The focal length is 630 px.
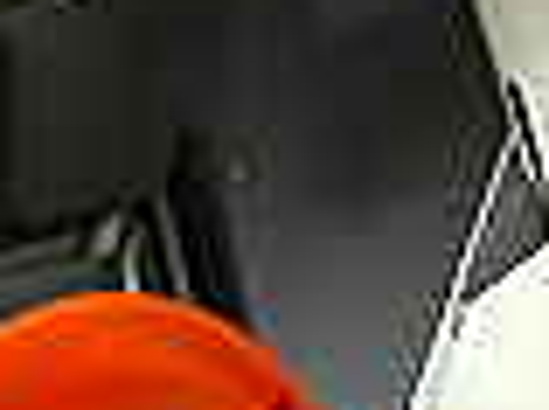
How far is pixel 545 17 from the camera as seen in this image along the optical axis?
67.4cm

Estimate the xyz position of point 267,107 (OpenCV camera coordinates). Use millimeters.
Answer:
(-6, -69, 447)

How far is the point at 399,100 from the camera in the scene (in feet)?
1.393

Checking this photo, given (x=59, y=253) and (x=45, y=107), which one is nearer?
(x=59, y=253)

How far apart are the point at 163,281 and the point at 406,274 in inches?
6.09

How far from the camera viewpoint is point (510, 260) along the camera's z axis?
1.590ft

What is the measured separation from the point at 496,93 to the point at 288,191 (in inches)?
5.68

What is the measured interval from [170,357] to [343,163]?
1.016 ft

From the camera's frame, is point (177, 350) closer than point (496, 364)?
Yes

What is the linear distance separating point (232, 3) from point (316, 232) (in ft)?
0.593

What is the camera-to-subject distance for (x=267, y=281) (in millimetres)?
436

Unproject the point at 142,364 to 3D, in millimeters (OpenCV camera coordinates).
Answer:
(-29, 35, 137)

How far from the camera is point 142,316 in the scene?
0.125m

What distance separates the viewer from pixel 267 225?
1.442 ft

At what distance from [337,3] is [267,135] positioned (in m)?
0.103

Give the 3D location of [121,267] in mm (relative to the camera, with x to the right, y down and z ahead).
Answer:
(-94, 38, 378)

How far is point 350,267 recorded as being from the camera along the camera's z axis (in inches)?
16.68

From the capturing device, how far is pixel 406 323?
412mm

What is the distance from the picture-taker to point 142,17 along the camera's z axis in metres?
0.480

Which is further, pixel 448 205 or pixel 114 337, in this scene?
pixel 448 205

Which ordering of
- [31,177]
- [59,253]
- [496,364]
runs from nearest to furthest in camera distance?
1. [59,253]
2. [31,177]
3. [496,364]

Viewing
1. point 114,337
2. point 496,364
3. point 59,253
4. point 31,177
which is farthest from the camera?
point 496,364

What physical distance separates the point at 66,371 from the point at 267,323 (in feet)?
1.019
